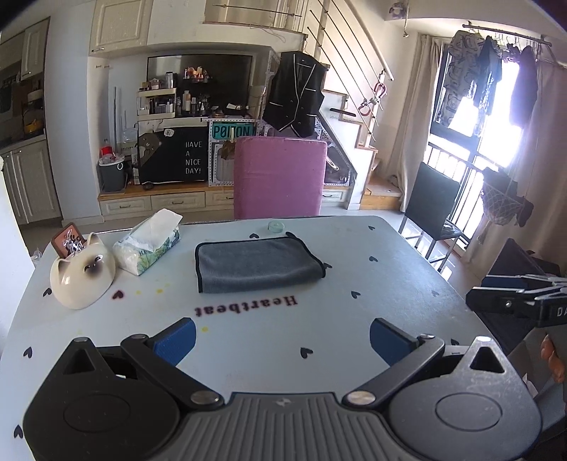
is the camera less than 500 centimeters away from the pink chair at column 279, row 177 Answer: Yes
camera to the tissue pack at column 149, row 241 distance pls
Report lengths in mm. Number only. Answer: 575
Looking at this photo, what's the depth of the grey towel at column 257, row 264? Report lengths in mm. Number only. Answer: 639
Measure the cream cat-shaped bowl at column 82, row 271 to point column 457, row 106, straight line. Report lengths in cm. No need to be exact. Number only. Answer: 242
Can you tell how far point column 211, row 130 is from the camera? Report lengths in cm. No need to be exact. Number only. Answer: 184
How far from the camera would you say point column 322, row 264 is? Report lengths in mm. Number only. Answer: 628
